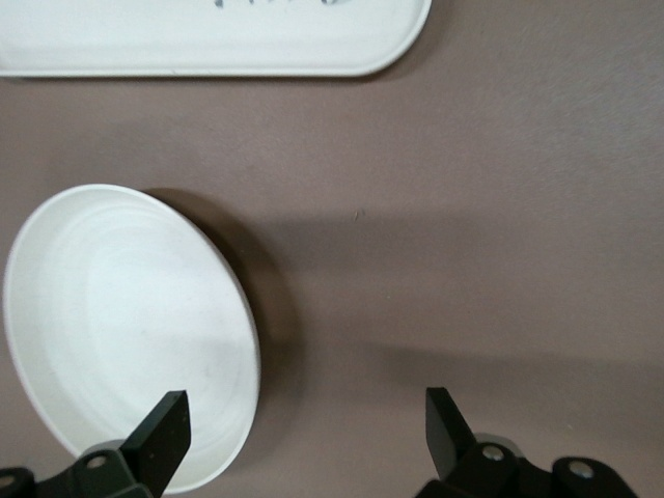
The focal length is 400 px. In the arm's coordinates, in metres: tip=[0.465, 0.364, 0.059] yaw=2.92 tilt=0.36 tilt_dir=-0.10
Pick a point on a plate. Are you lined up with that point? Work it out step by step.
Plate: pixel (128, 311)
Spot straight below the gripper: (353, 341)
Gap right in the picture: about -0.159 m
Gap up in the picture: about 0.002 m
Picture right, in the arm's axes = (cos(yaw), sin(yaw)) = (cos(2.92), sin(2.92)) = (-0.976, 0.220)
Picture up, in the arm's axes = (-sin(yaw), cos(yaw)) = (-0.220, -0.976)
Move = gap right * picture right + gap up * picture up = -0.159 * (-0.976, 0.220) + 0.002 * (-0.220, -0.976) = (0.155, -0.037) m
Goal = tip + move = (0.465, 0.364) + (0.155, -0.037) = (0.620, 0.327) m
Distance to move = sqrt(0.155^2 + (-0.037)^2) = 0.159 m
Lined up (within 0.02 m)? 0.159 >= 0.02, so no
